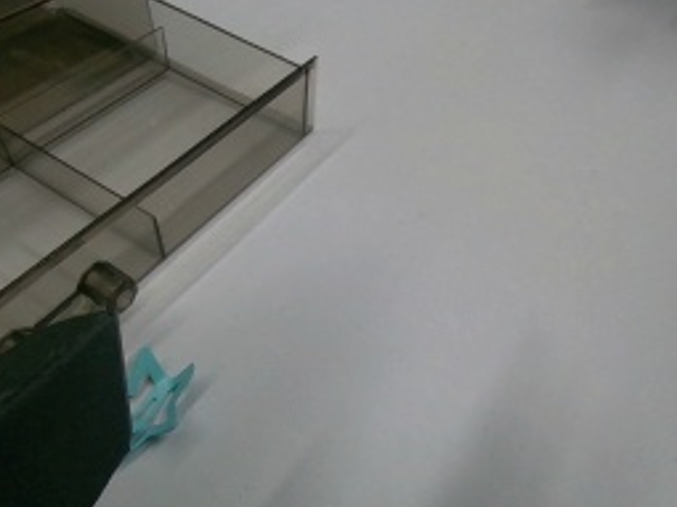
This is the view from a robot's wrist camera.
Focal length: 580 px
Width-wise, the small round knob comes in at 0.6 in.
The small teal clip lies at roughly 5.7 in from the camera.
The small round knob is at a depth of 5.6 in.
